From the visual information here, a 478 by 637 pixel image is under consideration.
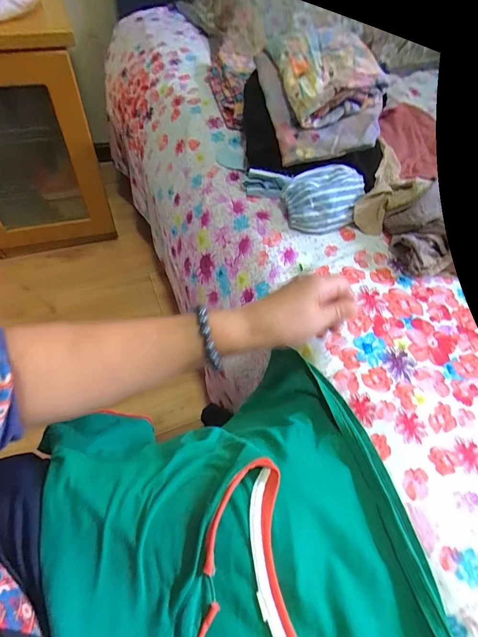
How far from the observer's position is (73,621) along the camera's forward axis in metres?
0.272

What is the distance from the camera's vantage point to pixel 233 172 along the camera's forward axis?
0.606 meters

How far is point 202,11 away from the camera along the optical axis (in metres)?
0.843

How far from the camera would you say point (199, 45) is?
2.397 ft

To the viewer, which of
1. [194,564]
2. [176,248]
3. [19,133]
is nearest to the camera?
[194,564]

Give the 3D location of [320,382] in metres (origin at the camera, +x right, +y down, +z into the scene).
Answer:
(0.096, 0.076, 0.417)

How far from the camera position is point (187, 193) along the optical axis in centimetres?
65.5

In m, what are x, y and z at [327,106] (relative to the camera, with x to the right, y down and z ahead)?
(0.129, -0.309, 0.513)

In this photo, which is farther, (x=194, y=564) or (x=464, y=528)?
(x=464, y=528)

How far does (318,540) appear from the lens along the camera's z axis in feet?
1.082

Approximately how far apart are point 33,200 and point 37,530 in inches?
36.35

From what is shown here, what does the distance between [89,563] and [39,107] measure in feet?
2.795

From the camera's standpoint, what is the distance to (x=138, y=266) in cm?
105.5

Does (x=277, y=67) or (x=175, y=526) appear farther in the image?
(x=277, y=67)

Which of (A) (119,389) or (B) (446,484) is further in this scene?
(B) (446,484)

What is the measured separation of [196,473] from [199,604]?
3.92 inches

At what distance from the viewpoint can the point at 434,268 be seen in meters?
0.490

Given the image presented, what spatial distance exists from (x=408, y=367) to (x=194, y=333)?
27.8cm

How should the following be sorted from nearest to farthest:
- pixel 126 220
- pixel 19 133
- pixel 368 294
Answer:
1. pixel 368 294
2. pixel 19 133
3. pixel 126 220

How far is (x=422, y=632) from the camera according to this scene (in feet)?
1.012

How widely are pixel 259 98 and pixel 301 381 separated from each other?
48.8 cm

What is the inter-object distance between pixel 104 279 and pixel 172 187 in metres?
0.509

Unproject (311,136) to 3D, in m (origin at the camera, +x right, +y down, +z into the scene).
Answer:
(0.109, -0.274, 0.530)
